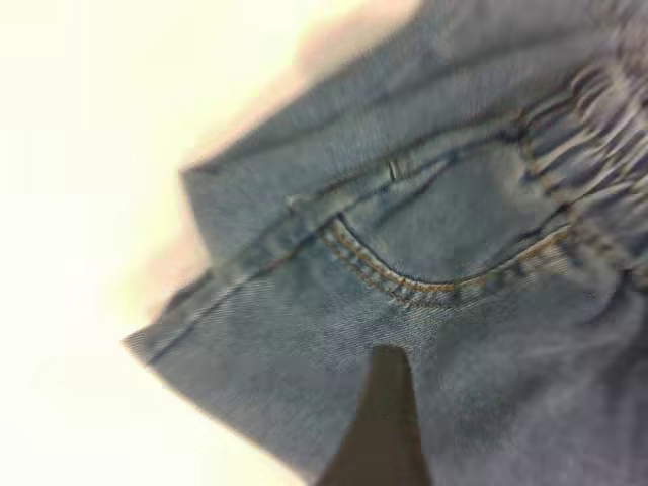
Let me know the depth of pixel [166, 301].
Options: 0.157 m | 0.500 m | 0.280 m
0.280 m
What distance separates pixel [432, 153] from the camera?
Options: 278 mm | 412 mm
278 mm
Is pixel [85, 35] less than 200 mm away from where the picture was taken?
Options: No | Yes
No
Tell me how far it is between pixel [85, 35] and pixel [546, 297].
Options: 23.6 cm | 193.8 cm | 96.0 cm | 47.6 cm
23.6 cm
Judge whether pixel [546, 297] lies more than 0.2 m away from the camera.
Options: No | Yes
Yes
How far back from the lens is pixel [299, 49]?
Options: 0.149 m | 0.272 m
0.272 m
